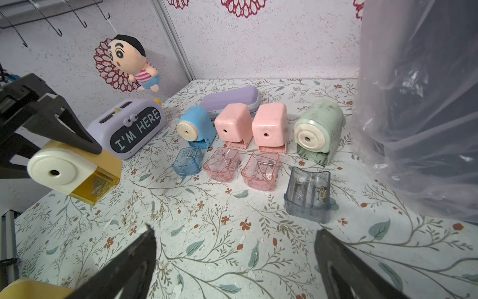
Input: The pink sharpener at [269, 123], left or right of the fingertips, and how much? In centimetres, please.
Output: Close to 5.3 cm right.
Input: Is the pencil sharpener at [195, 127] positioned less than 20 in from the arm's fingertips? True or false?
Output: true
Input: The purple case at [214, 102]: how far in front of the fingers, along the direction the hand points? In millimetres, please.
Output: Approx. 405 mm.
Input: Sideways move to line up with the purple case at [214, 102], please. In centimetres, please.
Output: From here, 6.5 cm left.
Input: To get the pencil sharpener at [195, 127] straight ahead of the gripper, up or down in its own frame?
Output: Move down.
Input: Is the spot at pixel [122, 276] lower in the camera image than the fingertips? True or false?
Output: True.
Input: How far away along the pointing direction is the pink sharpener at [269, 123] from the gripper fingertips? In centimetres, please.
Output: 20.5 cm ahead.
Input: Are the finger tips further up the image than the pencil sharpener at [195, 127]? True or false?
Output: False.
